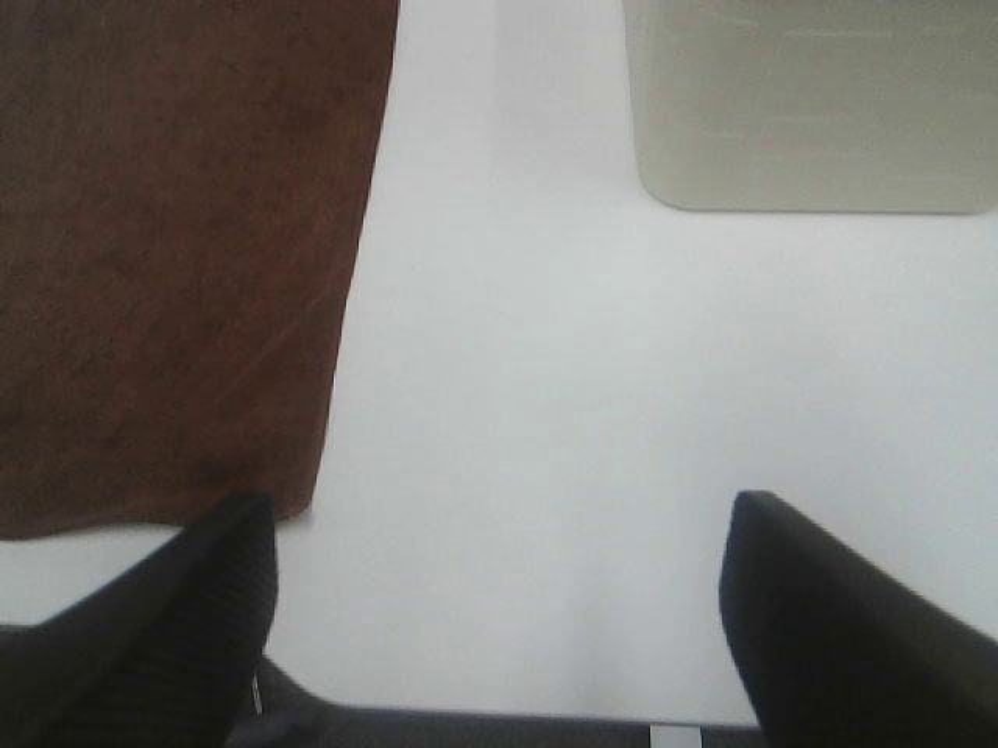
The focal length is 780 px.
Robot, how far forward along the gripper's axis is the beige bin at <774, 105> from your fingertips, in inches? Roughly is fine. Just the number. 12
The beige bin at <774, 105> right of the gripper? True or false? True.
